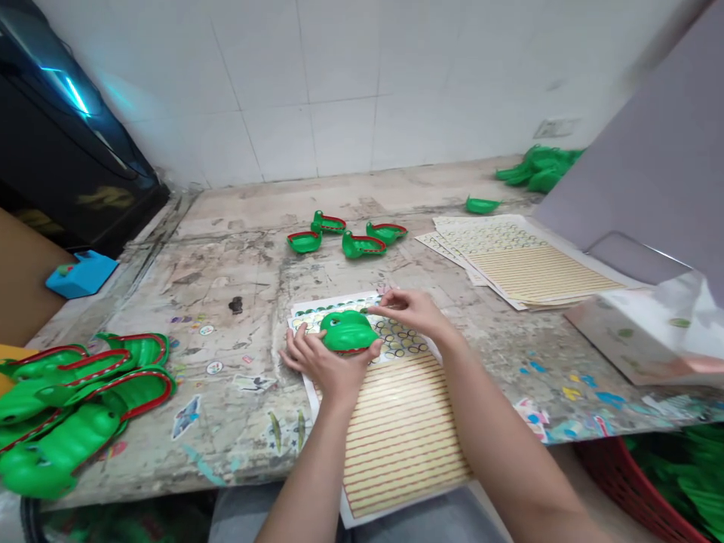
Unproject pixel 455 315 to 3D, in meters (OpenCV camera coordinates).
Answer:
(0.164, 0.106, 0.466)

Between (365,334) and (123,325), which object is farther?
(123,325)

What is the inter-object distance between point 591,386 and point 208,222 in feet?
3.333

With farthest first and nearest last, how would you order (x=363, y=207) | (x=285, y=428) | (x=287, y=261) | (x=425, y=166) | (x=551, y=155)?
(x=425, y=166)
(x=551, y=155)
(x=363, y=207)
(x=287, y=261)
(x=285, y=428)

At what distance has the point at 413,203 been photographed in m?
0.856

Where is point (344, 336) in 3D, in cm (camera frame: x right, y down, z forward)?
(-2.6, 11.7, 32.1)

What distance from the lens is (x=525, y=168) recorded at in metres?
0.983

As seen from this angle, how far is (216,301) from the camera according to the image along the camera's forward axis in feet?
1.517

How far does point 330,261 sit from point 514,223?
1.721ft

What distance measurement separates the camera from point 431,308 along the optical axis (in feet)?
1.148

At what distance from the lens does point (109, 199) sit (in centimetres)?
69.8

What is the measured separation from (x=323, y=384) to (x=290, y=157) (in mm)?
1133

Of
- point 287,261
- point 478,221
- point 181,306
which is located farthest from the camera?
point 478,221

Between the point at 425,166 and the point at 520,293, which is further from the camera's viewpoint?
the point at 425,166

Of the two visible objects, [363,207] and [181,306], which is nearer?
[181,306]

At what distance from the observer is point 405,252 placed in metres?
0.617

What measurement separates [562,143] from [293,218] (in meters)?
1.317

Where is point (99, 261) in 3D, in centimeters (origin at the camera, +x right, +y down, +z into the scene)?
(-67.5, -3.6, 49.6)

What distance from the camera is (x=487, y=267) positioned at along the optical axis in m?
0.573

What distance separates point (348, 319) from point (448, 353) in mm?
147

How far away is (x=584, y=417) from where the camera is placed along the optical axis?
13.71 inches

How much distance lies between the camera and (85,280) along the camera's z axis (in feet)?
1.459

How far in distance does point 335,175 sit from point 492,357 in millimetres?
1108
